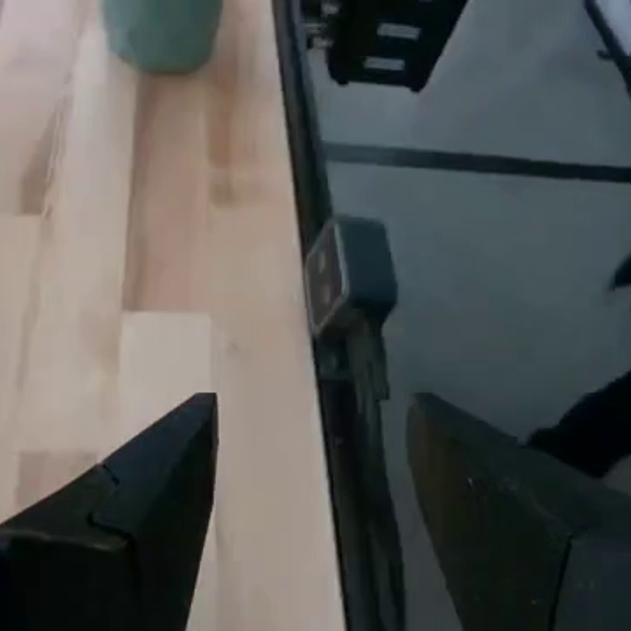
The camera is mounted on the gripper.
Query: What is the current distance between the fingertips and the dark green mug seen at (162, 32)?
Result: About 0.309 meters.
